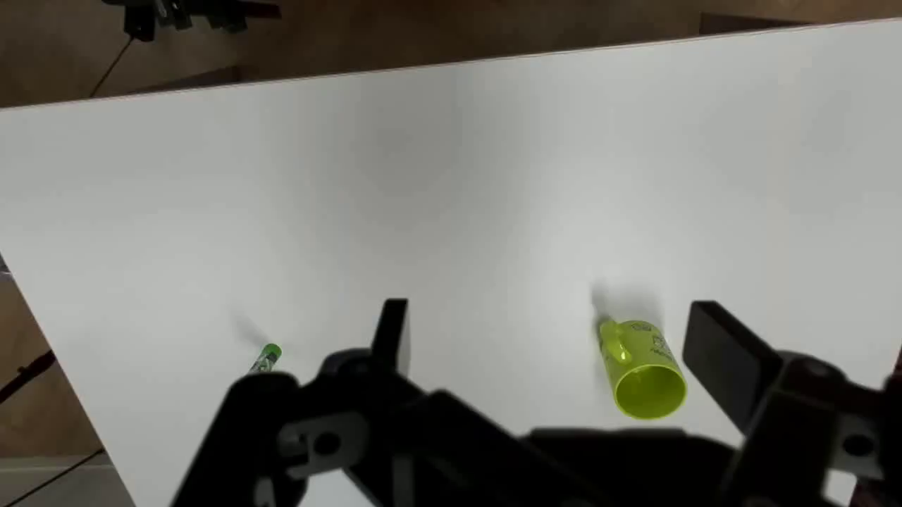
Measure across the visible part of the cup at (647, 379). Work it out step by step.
True span: about 12.2 cm
Edge pixels: (631, 320), (657, 417)
Span in the image = sqrt((657 - 631)^2 + (417 - 320)^2) = 100 px
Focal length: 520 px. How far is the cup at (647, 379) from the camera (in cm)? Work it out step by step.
Depth = focal length * true span / span in the image = 520 * 12.2 / 100 = 63.4 cm
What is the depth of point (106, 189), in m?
0.663
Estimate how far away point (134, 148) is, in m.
0.634
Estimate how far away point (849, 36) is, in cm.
51.9
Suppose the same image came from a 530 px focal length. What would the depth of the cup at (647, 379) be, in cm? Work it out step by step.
Depth = focal length * true span / span in the image = 530 * 12.2 / 100 = 64.7 cm
